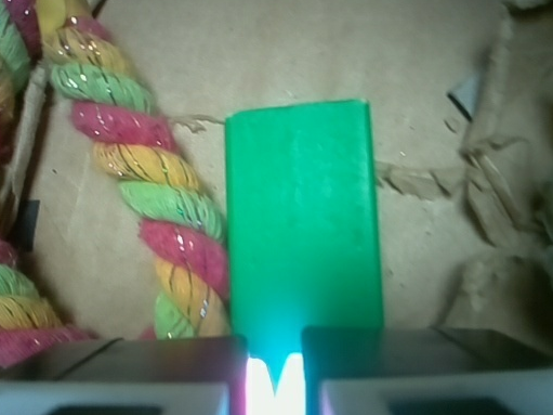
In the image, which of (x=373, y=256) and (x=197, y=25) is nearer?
(x=373, y=256)

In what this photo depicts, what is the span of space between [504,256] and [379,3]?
0.07 metres

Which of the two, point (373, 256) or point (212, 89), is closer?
point (373, 256)

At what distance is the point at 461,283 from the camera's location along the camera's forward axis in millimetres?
76

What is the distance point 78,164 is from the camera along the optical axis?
0.293 ft

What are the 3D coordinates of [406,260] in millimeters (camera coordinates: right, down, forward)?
(28, 11, 78)

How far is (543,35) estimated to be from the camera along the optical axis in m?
0.08

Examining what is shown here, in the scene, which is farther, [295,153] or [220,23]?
[220,23]

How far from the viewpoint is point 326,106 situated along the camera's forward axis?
2.81 inches

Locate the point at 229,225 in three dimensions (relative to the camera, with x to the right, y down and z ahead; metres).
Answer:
(-0.009, 0.004, 0.071)

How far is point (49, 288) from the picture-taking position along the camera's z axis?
0.09 metres

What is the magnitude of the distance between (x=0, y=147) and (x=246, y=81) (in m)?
0.06

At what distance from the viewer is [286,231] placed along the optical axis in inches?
2.72

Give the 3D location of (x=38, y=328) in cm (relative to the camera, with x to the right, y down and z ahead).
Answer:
(-5.2, 2.6, 7.1)

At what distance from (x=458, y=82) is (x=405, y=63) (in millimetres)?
13

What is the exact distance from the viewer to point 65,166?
0.294ft

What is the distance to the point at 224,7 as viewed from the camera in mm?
92

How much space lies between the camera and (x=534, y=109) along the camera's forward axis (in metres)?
0.08

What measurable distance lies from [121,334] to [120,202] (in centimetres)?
3.2

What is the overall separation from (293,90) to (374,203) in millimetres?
36
